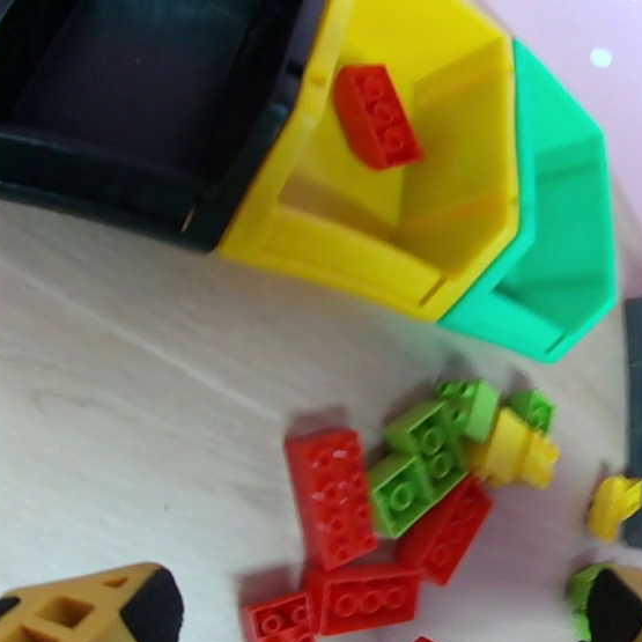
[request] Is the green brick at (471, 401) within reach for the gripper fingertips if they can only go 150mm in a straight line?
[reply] no
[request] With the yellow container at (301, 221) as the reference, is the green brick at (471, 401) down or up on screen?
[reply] down
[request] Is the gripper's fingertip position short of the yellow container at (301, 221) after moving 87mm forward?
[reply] yes
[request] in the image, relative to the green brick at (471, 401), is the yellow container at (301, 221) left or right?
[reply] left
